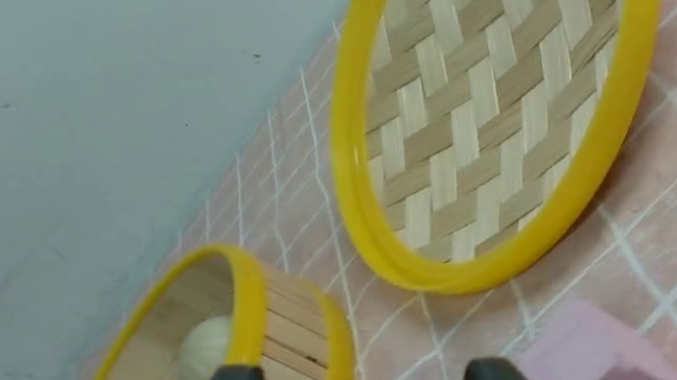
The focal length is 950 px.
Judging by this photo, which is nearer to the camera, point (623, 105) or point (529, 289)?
point (623, 105)

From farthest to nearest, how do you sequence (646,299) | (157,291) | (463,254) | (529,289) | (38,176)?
1. (38,176)
2. (157,291)
3. (463,254)
4. (529,289)
5. (646,299)

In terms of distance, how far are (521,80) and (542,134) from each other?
0.035m

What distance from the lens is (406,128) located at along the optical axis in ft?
1.611

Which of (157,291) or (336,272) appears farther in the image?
(157,291)

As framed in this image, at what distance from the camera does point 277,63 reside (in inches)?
31.20

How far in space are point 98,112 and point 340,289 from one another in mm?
359

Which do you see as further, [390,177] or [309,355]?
[390,177]

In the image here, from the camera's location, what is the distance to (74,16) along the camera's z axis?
74.8 cm

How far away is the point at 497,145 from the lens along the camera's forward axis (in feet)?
1.400

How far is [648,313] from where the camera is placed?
318mm

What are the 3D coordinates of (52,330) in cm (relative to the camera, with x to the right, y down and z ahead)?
(-27.1, 13.3, 89.6)

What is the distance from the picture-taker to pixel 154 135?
80.9 centimetres

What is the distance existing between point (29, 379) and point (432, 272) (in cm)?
61.9

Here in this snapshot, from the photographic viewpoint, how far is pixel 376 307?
47.5 cm

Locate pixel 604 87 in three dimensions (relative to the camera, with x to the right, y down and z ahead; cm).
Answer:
(9.4, -3.6, 33.7)

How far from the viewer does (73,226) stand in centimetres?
84.2

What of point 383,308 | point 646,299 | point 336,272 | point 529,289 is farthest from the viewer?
point 336,272

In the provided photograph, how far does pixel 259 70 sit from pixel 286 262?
0.796 ft

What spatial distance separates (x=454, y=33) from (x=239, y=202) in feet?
1.046

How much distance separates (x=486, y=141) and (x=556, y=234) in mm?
85

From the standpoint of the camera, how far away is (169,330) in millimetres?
589

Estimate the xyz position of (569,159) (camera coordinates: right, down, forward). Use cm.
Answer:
(9.1, -1.2, 37.3)
